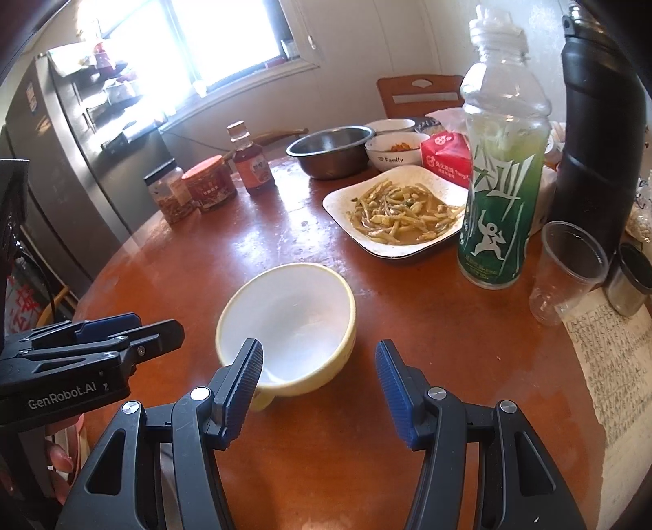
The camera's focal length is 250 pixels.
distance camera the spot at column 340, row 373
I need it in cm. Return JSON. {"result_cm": 19.0}
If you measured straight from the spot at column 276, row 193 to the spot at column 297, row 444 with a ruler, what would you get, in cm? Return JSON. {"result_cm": 42.2}
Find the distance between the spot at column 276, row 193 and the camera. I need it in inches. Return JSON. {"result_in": 18.0}
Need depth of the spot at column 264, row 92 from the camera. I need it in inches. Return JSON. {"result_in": 38.6}
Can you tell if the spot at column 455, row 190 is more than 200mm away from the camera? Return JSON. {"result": true}
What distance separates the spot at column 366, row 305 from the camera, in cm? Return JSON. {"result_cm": 22.9}
